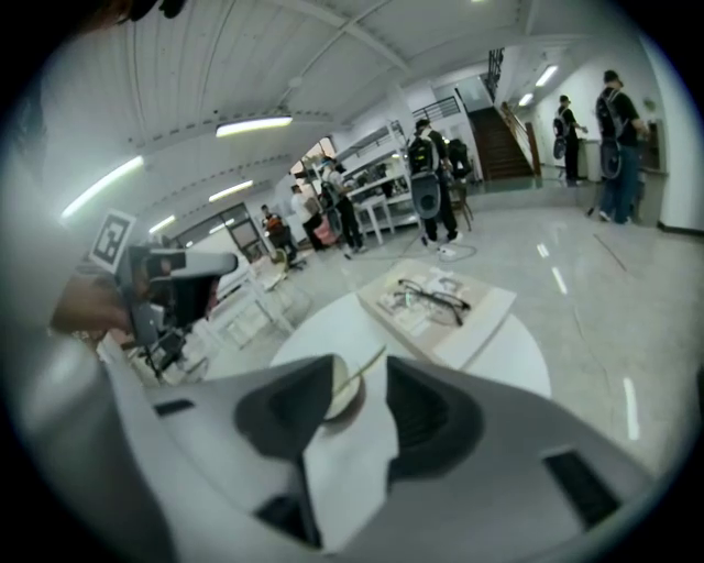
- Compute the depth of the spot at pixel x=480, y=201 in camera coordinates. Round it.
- 237 centimetres
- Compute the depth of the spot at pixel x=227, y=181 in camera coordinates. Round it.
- 320 centimetres
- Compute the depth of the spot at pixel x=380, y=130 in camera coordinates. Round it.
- 218 centimetres
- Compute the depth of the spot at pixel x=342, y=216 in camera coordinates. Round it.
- 254 centimetres
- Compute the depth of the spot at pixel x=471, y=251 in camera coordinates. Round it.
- 157 centimetres
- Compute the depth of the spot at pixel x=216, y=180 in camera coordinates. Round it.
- 292 centimetres
